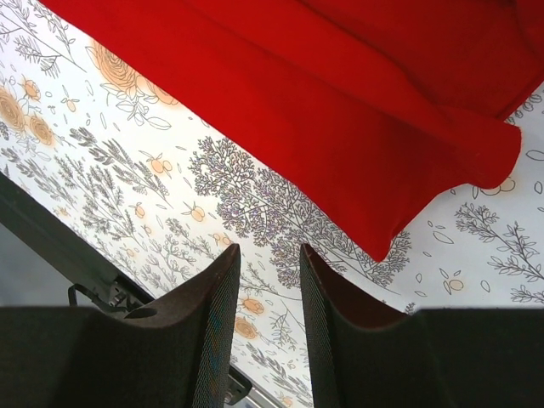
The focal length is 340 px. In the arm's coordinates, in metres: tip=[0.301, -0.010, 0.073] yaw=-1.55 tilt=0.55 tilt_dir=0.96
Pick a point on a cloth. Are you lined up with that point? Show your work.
Cloth: pixel (375, 102)
Where the gripper would land: (312, 196)
Error right in the image ≈ 0.027 m
Error up in the image ≈ 0.057 m
Image right, in the arm's axes = (cos(yaw), sin(yaw)) = (cos(-1.55), sin(-1.55)) = (0.021, -1.000)
Image up, in the arm's axes = (-sin(yaw), cos(yaw)) = (1.000, 0.021)
Move = error right · image right + error up · image up = 0.027 · (0.021, -1.000) + 0.057 · (1.000, 0.021) = (0.058, -0.026) m
New position = tip + move = (0.301, -0.010) + (0.058, -0.026) = (0.359, -0.036) m
Distance to move = √(0.058² + (-0.026)²) = 0.064 m
Lined up (within 0.02 m)? 0.064 ≥ 0.02, so no
